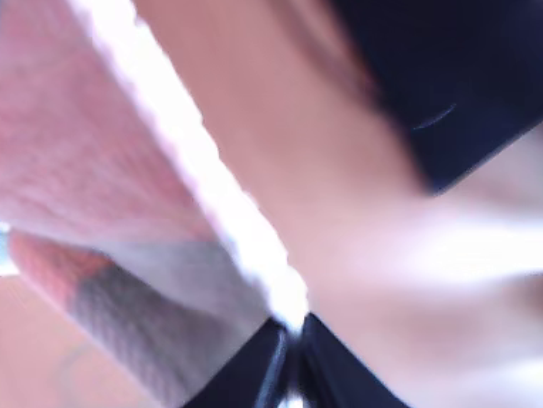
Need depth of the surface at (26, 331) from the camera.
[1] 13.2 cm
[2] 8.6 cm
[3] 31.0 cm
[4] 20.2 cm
3
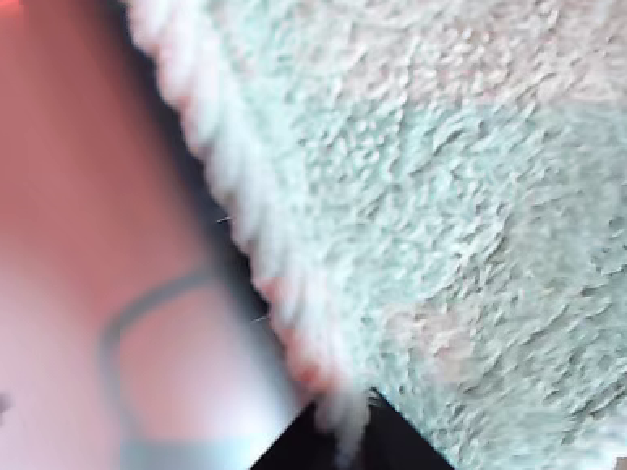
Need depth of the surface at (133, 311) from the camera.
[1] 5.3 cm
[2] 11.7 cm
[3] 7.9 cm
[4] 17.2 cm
4
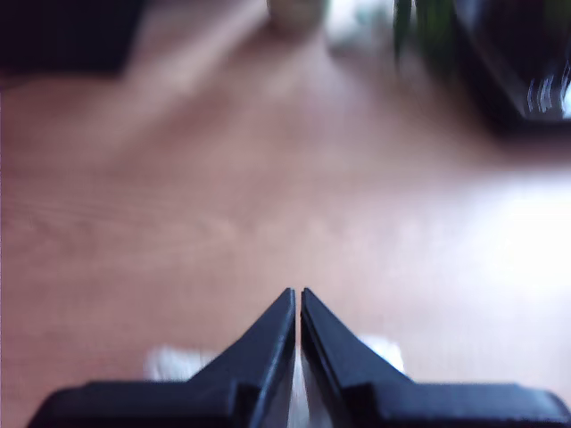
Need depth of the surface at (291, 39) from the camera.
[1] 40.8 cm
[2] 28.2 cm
1
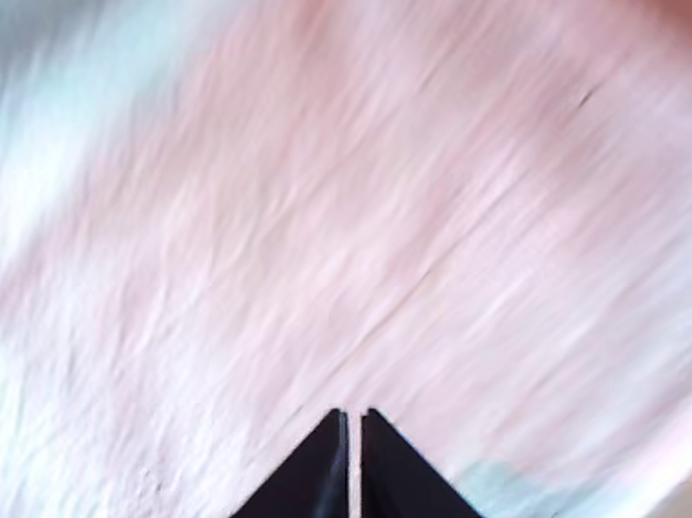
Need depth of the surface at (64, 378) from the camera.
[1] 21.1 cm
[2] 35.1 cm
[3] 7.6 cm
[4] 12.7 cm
1
